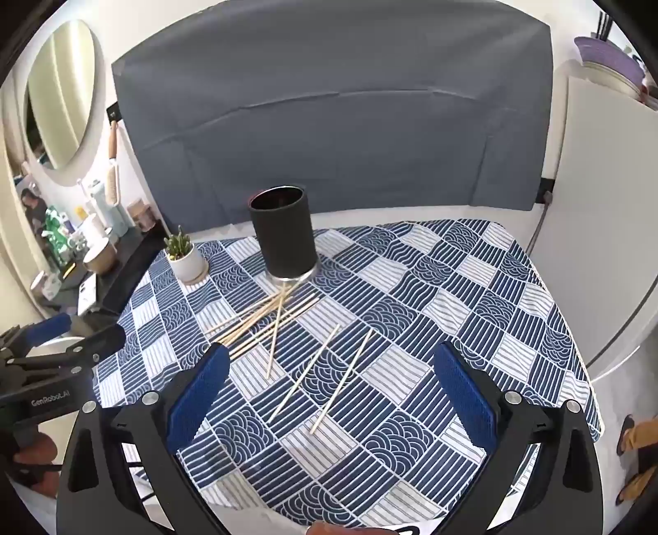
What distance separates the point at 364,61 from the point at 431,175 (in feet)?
1.05

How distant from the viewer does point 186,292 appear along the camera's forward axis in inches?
19.80

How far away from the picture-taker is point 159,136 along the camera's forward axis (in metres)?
0.48

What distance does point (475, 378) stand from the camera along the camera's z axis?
77mm

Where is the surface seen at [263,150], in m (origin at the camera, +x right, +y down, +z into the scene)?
(-0.151, -0.290, 0.533)

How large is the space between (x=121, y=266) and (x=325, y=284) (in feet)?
1.80

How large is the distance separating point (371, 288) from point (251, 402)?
0.28 metres

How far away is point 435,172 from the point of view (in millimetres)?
557

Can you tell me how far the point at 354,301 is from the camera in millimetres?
441

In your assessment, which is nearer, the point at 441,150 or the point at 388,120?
the point at 388,120

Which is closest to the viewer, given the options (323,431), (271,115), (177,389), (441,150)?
(177,389)

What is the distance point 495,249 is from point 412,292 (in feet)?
0.84

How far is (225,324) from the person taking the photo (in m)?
0.43

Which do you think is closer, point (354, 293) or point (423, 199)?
point (354, 293)

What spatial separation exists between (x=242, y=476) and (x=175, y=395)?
28.2cm

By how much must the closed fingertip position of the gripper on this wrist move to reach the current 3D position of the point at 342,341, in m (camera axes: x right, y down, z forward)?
(0.022, 0.069, 0.255)

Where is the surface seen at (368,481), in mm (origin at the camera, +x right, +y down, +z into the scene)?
(49, 249, 226)

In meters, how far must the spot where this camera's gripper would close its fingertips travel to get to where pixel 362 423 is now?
0.23

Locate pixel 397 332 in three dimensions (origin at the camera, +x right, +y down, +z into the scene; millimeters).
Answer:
(110, 92, 385)

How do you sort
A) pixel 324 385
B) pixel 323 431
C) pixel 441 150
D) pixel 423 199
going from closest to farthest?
pixel 323 431
pixel 324 385
pixel 441 150
pixel 423 199

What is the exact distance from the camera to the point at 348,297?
44.8 centimetres

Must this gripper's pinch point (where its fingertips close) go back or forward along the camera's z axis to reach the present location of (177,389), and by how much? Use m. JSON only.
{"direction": "back", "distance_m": 0.057}

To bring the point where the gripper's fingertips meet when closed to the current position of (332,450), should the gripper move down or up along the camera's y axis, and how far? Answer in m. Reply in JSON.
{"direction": "down", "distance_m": 0.185}

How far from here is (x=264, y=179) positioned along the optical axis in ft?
1.92

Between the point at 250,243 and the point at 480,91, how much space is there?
68.4 centimetres

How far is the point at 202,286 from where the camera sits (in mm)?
512

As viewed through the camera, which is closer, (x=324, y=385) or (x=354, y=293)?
(x=324, y=385)
